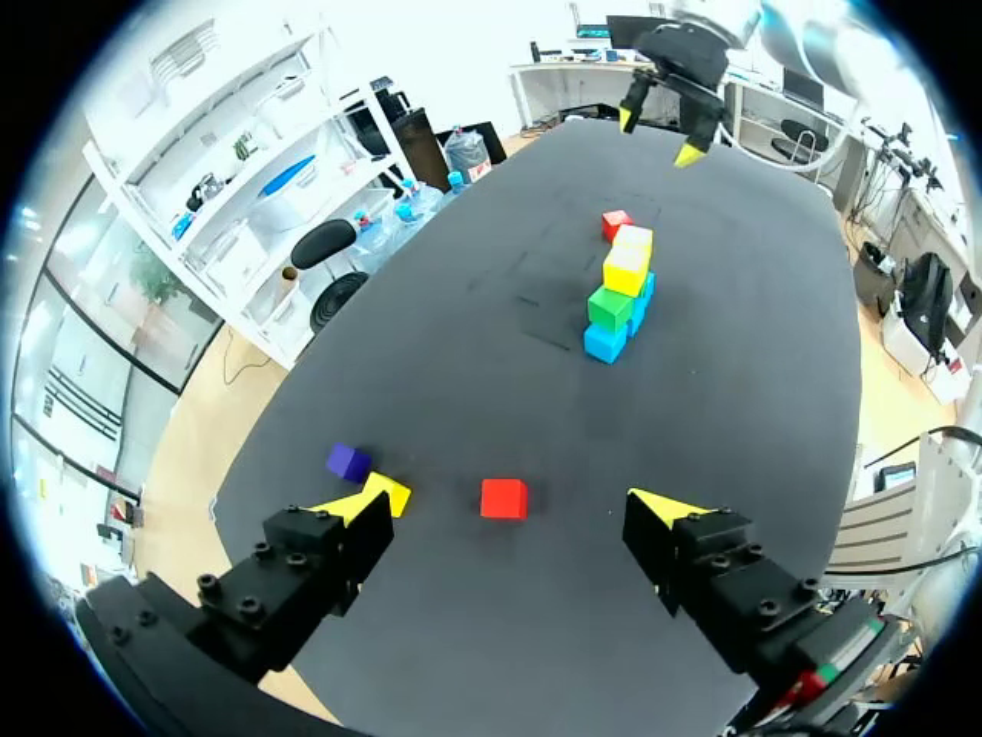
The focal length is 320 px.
Roughly how far is the purple cube seen at (x=346, y=461) from the yellow cube seen at (x=625, y=264) in the actual scene? Use cm. Round it.
31
Roughly how far is the blue cube seen at (x=605, y=344) from the red cube seen at (x=502, y=495) in the actual scene? Use cm. Round it.
16
What's the z-distance of the blue cube seen at (x=605, y=344) from the camera? Use cm. Round it.
28
How wide is the red cube seen at (x=502, y=495) where the fingers would close on it? Use cm. Round it.
3
What distance separates the green cube seen at (x=608, y=307) from the camera? Use cm. Round it.
26
